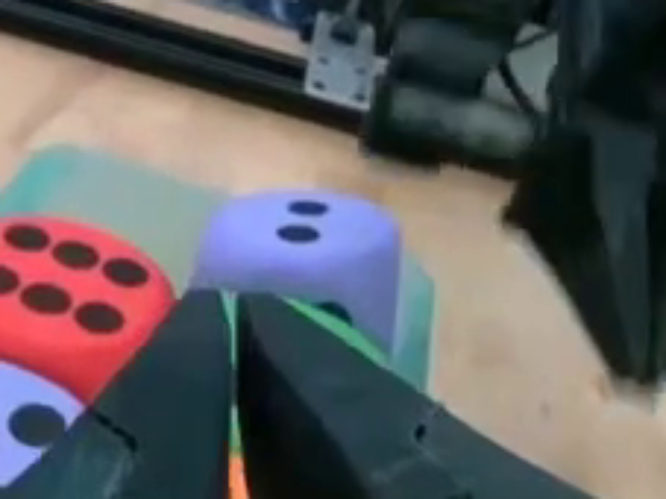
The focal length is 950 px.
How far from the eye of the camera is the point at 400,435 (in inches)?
2.94

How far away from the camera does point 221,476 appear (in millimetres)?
71

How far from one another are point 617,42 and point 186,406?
28.1 cm

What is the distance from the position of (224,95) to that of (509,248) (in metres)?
0.224

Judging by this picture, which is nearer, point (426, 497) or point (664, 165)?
point (426, 497)

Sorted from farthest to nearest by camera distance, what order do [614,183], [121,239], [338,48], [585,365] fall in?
[338,48] → [585,365] → [121,239] → [614,183]

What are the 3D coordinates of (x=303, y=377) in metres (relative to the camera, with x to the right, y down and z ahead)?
(-0.003, 0.011, 0.085)

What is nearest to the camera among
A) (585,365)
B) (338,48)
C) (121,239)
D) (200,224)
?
(121,239)

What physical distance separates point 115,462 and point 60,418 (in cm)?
22.1

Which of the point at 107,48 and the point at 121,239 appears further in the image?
the point at 107,48

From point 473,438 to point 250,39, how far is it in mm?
726

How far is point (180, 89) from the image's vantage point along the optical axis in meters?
0.679

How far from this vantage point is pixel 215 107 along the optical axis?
0.673 meters

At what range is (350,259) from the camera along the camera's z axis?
37.4 centimetres

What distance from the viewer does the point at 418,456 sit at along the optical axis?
0.071 m

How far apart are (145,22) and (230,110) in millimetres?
120

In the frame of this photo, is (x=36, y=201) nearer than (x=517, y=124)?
No

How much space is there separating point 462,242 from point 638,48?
30.2 cm

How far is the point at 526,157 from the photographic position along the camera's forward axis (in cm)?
33.8

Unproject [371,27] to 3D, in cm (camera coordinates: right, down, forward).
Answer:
(3.0, -19.0, 82.2)

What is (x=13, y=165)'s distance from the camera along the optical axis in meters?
0.527

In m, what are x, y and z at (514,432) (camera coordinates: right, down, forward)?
(0.081, 0.084, 0.478)

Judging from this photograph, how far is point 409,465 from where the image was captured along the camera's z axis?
70 millimetres
